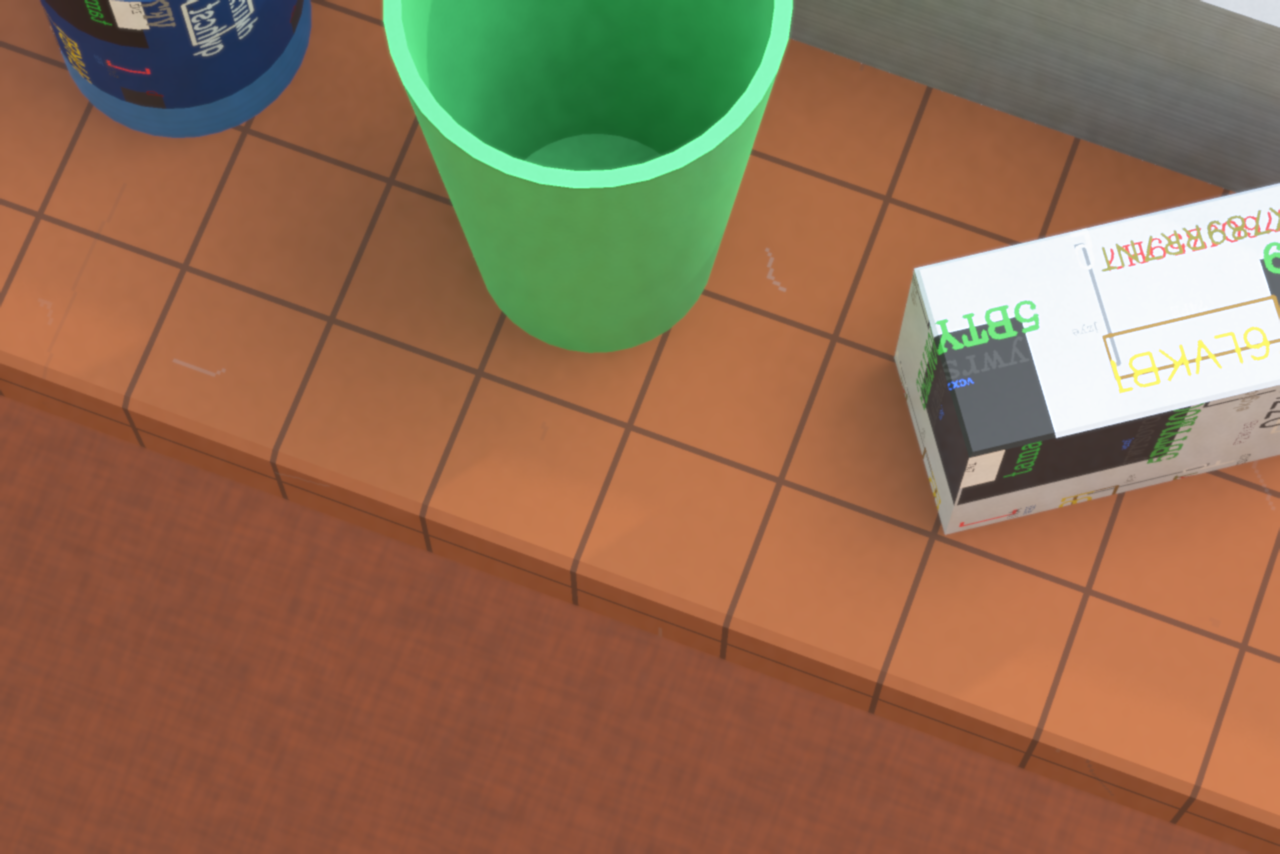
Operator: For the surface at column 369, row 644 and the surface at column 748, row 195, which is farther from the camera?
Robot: the surface at column 369, row 644
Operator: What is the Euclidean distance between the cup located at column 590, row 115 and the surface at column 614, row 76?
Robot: 17 millimeters
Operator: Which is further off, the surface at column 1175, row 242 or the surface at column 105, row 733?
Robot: the surface at column 105, row 733
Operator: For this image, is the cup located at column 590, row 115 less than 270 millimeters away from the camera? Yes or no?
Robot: no
